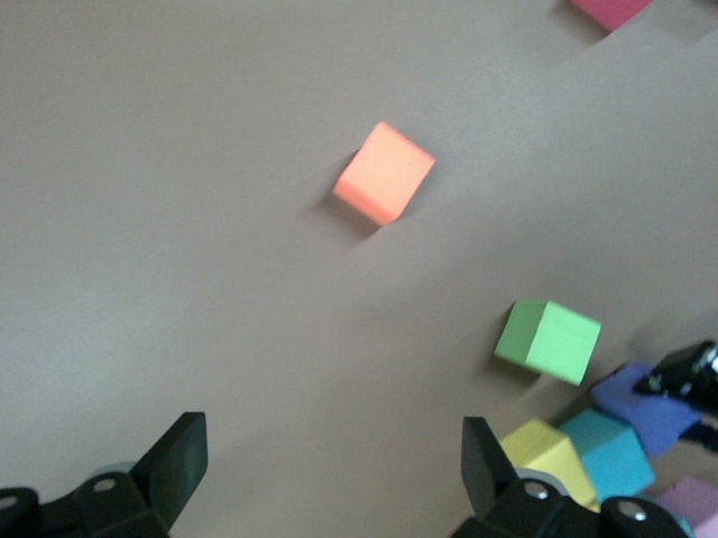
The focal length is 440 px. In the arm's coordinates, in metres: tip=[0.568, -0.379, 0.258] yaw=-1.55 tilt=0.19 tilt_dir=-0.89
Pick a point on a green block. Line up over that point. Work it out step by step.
Green block: at (546, 339)
Going straight down, the gripper lands at: (313, 345)
Offset right in the picture ≈ 0.210 m
Offset up in the picture ≈ 0.005 m
Picture right, in the arm's axes = (cos(yaw), sin(yaw)) = (cos(-1.55), sin(-1.55)) = (0.021, -1.000)
Picture up, in the arm's axes = (-sin(yaw), cos(yaw)) = (1.000, 0.021)
Move = offset right * picture right + offset up * picture up = 0.210 * (0.021, -1.000) + 0.005 * (1.000, 0.021) = (0.009, -0.210) m
New position = tip + move = (0.568, -0.379) + (0.009, -0.210) = (0.577, -0.589) m
Length of the move = sqrt(0.009^2 + (-0.210)^2) = 0.210 m
Lined up already (within 0.02 m)? 0.210 >= 0.02, so no
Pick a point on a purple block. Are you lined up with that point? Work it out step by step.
Purple block: at (659, 419)
Going straight down, the gripper lands at: (313, 345)
Offset right in the picture ≈ 0.330 m
Offset up in the picture ≈ -0.079 m
Picture right, in the arm's axes = (cos(yaw), sin(yaw)) = (cos(-1.55), sin(-1.55)) = (0.021, -1.000)
Picture up, in the arm's axes = (-sin(yaw), cos(yaw)) = (1.000, 0.021)
Move = offset right * picture right + offset up * picture up = 0.330 * (0.021, -1.000) + (-0.079) * (1.000, 0.021) = (-0.072, -0.332) m
New position = tip + move = (0.568, -0.379) + (-0.072, -0.332) = (0.496, -0.711) m
Length of the move = sqrt((-0.072)^2 + (-0.332)^2) = 0.340 m
Lined up (within 0.02 m)? 0.340 >= 0.02, so no
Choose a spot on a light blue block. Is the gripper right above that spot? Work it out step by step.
Light blue block: at (609, 448)
Going straight down, the gripper lands at: (313, 345)
Offset right in the picture ≈ 0.274 m
Offset up in the picture ≈ -0.102 m
Picture right, in the arm's axes = (cos(yaw), sin(yaw)) = (cos(-1.55), sin(-1.55)) = (0.021, -1.000)
Picture up, in the arm's axes = (-sin(yaw), cos(yaw)) = (1.000, 0.021)
Move = offset right * picture right + offset up * picture up = 0.274 * (0.021, -1.000) + (-0.102) * (1.000, 0.021) = (-0.096, -0.276) m
New position = tip + move = (0.568, -0.379) + (-0.096, -0.276) = (0.472, -0.655) m
Length of the move = sqrt((-0.096)^2 + (-0.276)^2) = 0.292 m
Lined up (within 0.02 m)? 0.292 >= 0.02, so no
